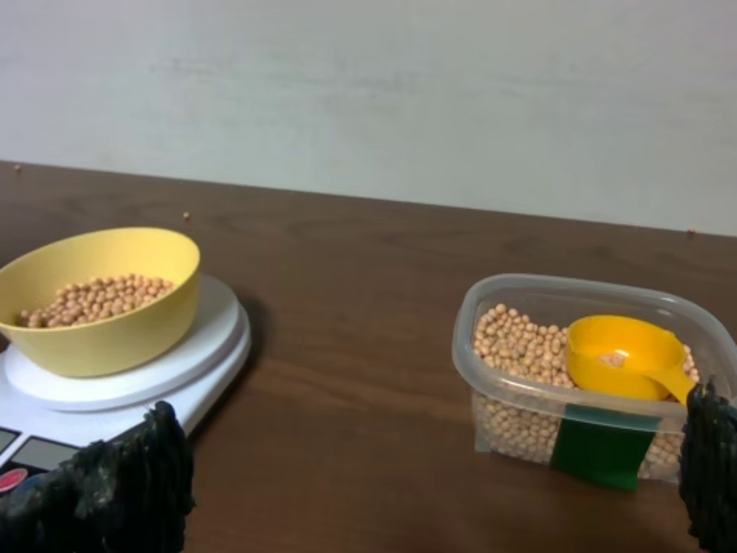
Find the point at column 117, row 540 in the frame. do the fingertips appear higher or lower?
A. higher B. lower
A

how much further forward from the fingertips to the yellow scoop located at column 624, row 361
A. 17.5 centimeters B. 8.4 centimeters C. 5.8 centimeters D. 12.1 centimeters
A

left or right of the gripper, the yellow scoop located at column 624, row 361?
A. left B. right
B

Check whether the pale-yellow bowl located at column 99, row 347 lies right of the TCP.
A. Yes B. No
B

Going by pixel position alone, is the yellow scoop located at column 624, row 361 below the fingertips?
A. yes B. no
B

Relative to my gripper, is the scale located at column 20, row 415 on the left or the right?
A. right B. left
B

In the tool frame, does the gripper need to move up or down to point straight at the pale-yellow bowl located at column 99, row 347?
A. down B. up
A

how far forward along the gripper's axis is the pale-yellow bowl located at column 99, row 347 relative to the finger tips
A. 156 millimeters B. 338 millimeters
A

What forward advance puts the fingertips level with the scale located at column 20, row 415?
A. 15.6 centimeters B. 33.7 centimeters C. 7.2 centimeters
A

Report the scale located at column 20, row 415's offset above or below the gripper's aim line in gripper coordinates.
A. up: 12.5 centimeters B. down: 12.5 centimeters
B

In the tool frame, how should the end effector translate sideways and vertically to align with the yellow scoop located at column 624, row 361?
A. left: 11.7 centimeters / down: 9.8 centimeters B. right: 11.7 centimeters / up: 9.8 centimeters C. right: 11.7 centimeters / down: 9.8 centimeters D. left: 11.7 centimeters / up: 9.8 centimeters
C

